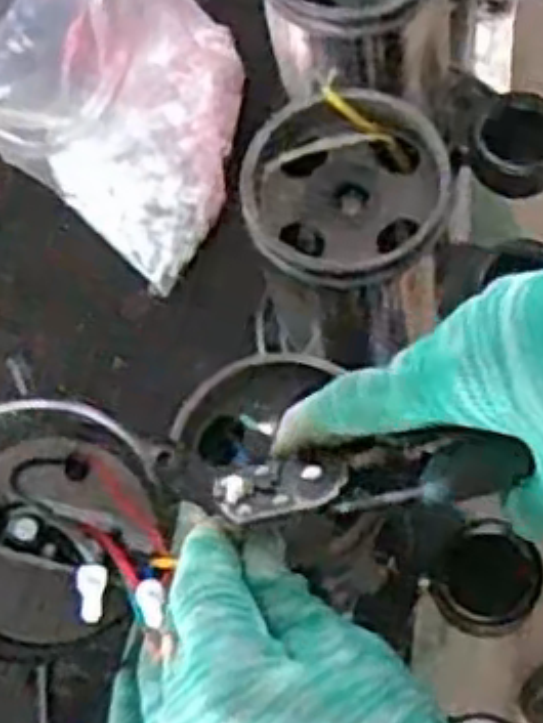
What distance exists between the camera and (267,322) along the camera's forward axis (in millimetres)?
651

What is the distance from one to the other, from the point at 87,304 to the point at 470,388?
0.350 metres

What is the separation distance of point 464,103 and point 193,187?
6.36 inches

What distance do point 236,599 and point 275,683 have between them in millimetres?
33

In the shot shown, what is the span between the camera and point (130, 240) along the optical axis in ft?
2.347

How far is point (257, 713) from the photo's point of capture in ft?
1.195

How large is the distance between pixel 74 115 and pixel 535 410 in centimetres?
34.5

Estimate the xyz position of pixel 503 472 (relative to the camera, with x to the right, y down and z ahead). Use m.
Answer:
(0.083, 0.040, 0.426)

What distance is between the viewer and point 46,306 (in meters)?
0.722

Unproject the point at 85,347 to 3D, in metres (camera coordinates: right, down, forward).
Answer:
(-0.106, -0.008, 0.710)

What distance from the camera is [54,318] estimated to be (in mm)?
719

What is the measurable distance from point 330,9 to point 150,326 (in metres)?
0.231

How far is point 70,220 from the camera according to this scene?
2.397 feet

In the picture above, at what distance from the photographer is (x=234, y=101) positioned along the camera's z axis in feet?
2.354

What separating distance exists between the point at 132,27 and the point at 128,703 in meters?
0.358

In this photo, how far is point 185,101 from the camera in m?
0.701

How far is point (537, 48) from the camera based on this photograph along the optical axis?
5.032 ft

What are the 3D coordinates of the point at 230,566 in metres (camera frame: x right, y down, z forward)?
(-0.013, 0.068, 0.404)
